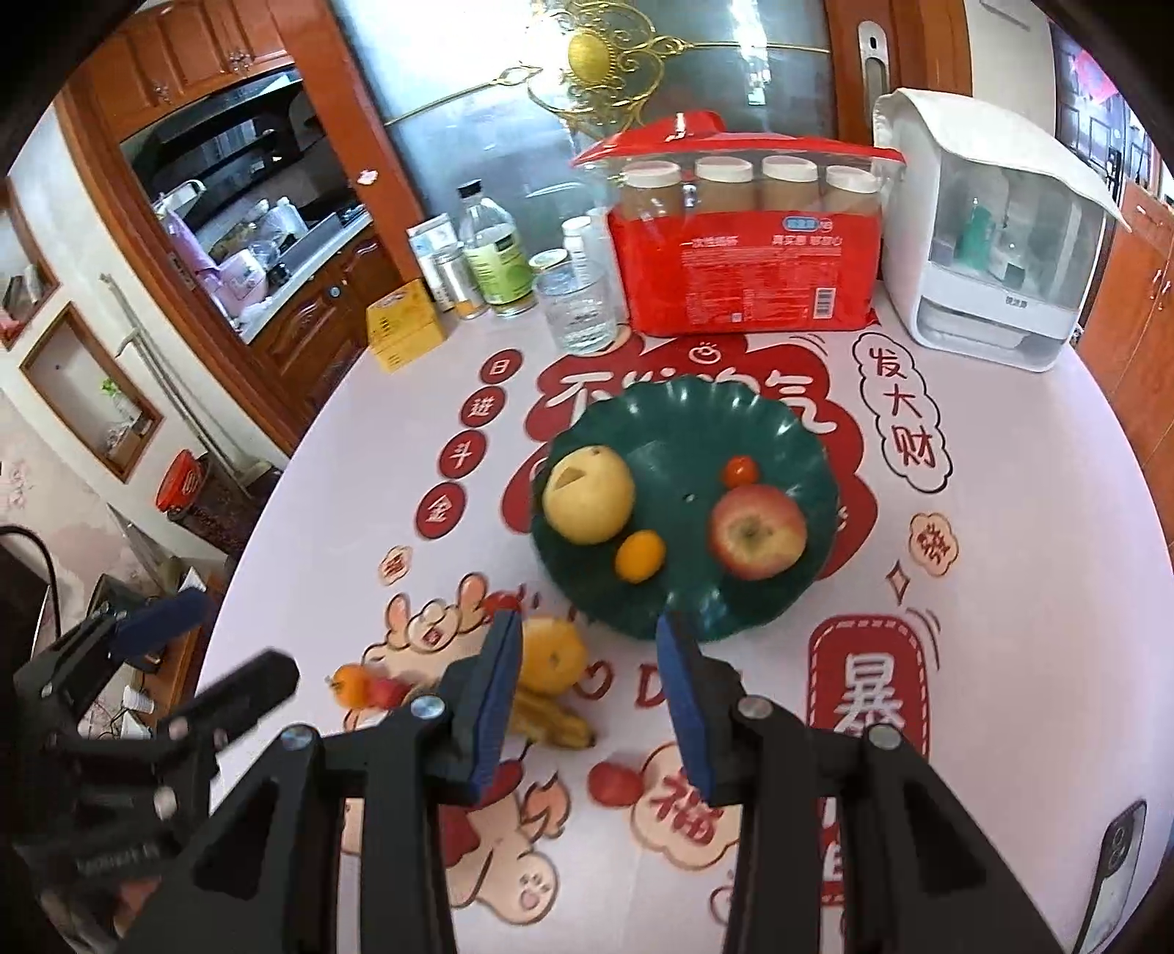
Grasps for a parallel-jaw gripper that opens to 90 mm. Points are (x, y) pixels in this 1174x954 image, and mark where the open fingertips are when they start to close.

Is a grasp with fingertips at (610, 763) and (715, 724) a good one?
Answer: No

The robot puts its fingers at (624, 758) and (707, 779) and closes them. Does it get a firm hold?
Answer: No

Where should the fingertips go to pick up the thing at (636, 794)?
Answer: [[608, 818], [628, 750]]

